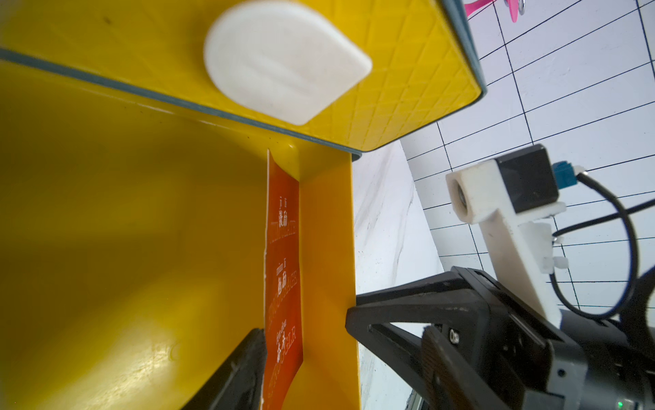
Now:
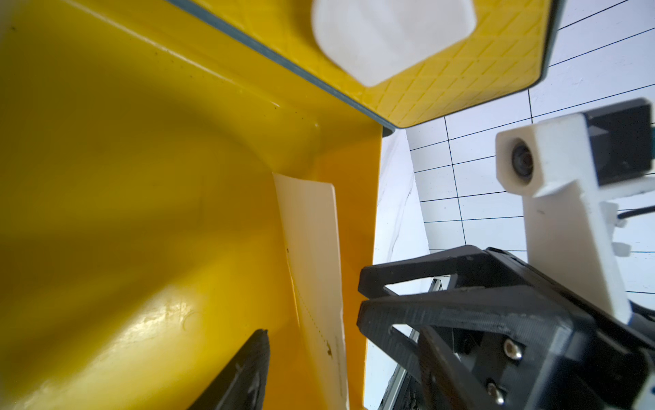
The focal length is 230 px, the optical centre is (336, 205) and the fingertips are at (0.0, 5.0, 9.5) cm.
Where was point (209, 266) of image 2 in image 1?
[190, 298]
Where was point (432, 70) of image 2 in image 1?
[367, 100]
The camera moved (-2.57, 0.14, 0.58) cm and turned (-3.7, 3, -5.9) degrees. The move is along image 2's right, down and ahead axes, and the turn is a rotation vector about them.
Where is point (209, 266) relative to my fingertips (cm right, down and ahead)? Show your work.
In image 1: (190, 298)
Lens distortion: small
Corrected for the turn = (190, 298) rotated by (3.7, -3, 5.9) degrees = (168, 268)
Disparity in x = 168 - 209 = -41 px
Pixels from centre = 168 - 336 = -168 px
Depth = (focal length × move right - pixels from centre × move ahead) / disparity = (230 × (-2.57) - (-168) × 0.58) / (-41) = (-591.1 - (-97.44)) / (-41) = -493.66 / (-41) = 12.0 cm
Right of the camera ≈ -6.7 cm
Down from the camera ≈ 3.0 cm
From the fingertips = (right, down, depth) - fingertips = (-6.7, 3.0, 12.0) - (0.0, 5.0, 9.5) = (-6.7, -2.0, 2.5) cm
Would closing now pinch that exact spot? no
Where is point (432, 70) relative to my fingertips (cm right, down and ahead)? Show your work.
In image 1: (367, 100)
Lens distortion: small
Corrected for the turn = (367, 100) rotated by (3.7, -3, 5.9) degrees = (367, 86)
Disparity in x = 367 - 432 = -65 px
Pixels from centre = 367 - 336 = 31 px
Depth = (focal length × move right - pixels from centre × move ahead) / disparity = (230 × (-2.57) - 31 × 0.58) / (-65) = (-591.1 - 17.98) / (-65) = -609.08 / (-65) = 9.4 cm
Right of the camera ≈ 3.9 cm
Down from the camera ≈ -5.2 cm
From the fingertips = (right, down, depth) - fingertips = (3.9, -5.2, 9.4) - (0.0, 5.0, 9.5) = (3.9, -10.2, -0.1) cm
Would closing now pinch that exact spot? no
